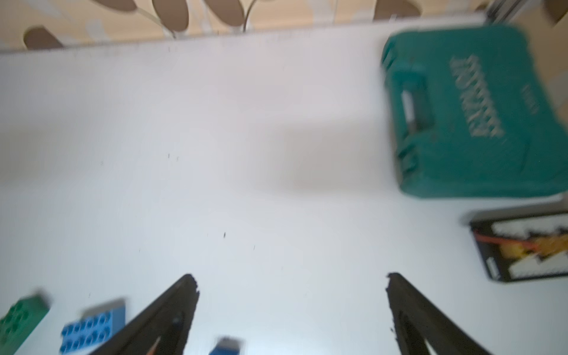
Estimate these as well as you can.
Query: What lateral correction lines the TCP up with the blue block at <89, 332> in cm?
Result: left by 24.5 centimeters
Query: What is the depth value of the blue block at <89, 332> in cm?
Result: 24.7 centimeters
Query: Robot, how far up or down in your own frame do you need to shift to line up with the blue block at <89, 332> in cm?
Result: down by 18.5 centimeters
